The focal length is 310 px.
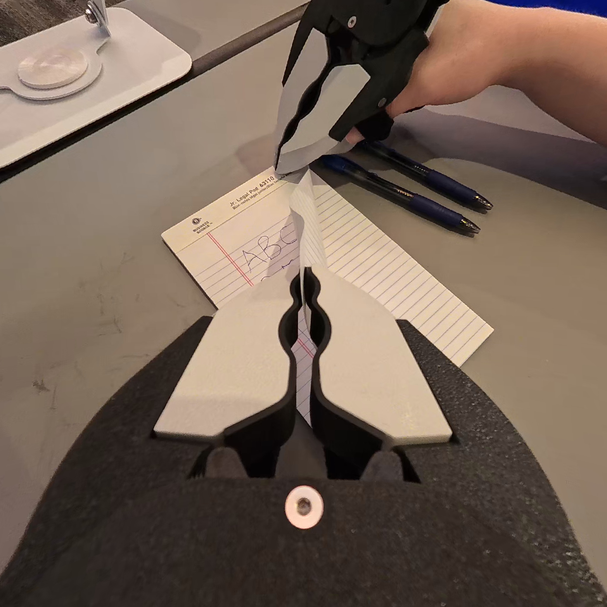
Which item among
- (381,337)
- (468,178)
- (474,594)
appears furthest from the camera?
(468,178)

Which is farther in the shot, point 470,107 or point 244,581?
point 470,107

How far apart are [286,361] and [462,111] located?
325mm

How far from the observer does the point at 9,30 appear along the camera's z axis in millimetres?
1559

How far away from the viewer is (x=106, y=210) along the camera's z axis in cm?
24.1

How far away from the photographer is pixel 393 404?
0.071 metres

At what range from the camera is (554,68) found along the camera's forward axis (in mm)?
201

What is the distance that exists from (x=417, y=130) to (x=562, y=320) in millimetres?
195

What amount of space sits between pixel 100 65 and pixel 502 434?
1.394 ft

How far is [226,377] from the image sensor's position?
0.077 metres

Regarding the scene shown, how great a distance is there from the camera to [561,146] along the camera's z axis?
26.7 cm

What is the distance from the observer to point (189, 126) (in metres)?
0.277

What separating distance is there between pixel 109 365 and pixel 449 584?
0.679 ft

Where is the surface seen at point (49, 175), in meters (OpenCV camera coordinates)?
(-0.209, -0.107, 0.255)

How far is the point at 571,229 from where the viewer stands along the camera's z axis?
0.234m

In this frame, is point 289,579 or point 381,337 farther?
point 381,337

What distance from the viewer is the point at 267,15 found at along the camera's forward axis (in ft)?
1.140

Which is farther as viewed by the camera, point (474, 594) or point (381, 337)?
point (381, 337)

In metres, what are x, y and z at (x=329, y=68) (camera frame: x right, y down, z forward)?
(0.017, -0.157, 0.200)

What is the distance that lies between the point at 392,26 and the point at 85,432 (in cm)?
22.7

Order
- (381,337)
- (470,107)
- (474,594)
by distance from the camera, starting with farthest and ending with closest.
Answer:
(470,107), (381,337), (474,594)

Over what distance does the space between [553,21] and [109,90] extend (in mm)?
360

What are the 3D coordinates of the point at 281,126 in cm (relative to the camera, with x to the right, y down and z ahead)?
(-1.6, -13.3, 22.6)
